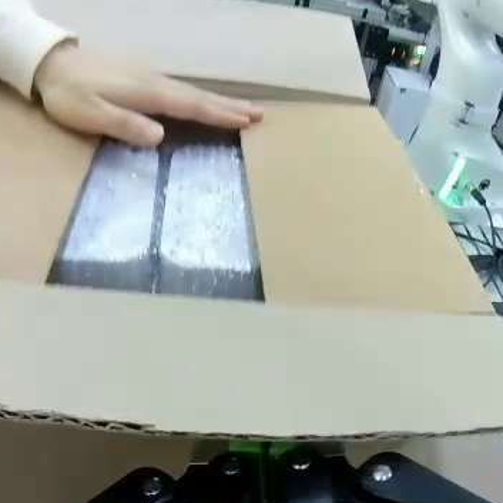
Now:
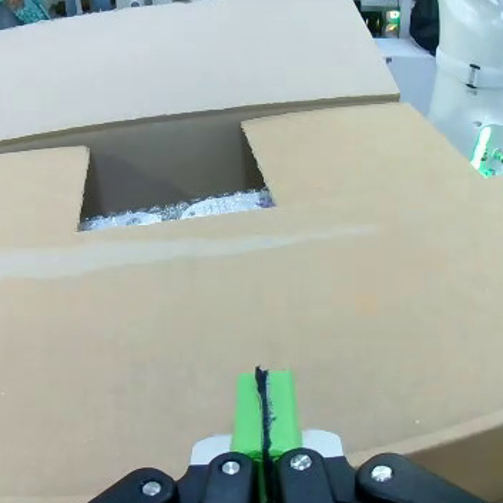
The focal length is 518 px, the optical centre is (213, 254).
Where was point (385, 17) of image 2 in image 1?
[412, 51]
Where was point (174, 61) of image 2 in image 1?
[193, 37]
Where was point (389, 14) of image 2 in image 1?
[417, 49]
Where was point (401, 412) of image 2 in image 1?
[291, 294]
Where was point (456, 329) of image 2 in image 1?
[350, 256]
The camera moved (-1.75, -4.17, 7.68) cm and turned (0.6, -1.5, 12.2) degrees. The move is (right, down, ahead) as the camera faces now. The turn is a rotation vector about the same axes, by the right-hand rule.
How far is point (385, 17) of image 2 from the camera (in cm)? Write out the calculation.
In image 1: (412, 51)
Lens distortion: too large to triangulate
Depth by eye: about 218.1 cm
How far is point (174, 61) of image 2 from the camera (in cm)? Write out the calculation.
In image 1: (193, 37)
Lens distortion: too large to triangulate
Depth by eye: about 35.6 cm
